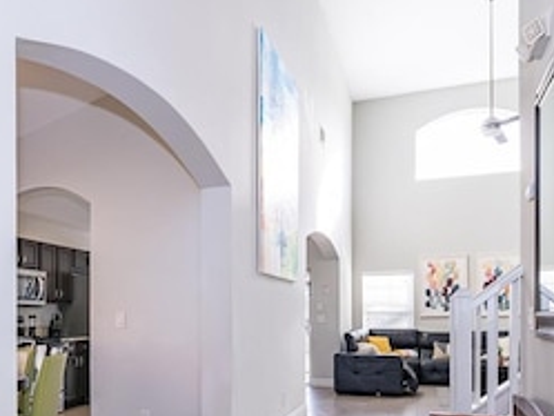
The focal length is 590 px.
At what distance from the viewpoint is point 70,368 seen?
7224mm

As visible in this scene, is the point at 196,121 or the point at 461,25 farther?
the point at 461,25

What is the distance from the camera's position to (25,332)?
709 centimetres

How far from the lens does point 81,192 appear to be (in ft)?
16.1

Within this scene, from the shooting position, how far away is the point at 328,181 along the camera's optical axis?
8818 mm

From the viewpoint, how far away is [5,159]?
194cm

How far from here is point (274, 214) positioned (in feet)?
17.7

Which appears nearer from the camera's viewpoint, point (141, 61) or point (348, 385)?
point (141, 61)

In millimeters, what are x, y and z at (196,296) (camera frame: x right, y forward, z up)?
(-643, 4583, -704)

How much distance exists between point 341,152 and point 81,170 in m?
5.85

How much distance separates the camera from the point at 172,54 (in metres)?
3.43

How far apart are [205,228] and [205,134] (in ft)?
2.42

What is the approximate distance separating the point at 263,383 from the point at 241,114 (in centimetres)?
220

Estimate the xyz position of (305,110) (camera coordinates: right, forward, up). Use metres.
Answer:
(0.26, 7.33, 1.08)

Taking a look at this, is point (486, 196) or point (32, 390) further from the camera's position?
point (486, 196)

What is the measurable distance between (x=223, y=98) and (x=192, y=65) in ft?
1.95

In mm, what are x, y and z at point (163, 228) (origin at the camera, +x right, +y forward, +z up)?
(-923, 4696, -167)

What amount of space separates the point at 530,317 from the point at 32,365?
10.5 ft

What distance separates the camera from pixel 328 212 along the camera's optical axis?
8.75 metres

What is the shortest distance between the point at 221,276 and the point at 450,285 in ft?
24.3

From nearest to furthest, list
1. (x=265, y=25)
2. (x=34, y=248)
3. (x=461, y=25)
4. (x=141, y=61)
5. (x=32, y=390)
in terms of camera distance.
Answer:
(x=141, y=61), (x=32, y=390), (x=265, y=25), (x=34, y=248), (x=461, y=25)

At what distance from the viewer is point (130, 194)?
4.82 m

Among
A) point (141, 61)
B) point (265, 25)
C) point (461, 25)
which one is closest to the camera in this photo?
point (141, 61)
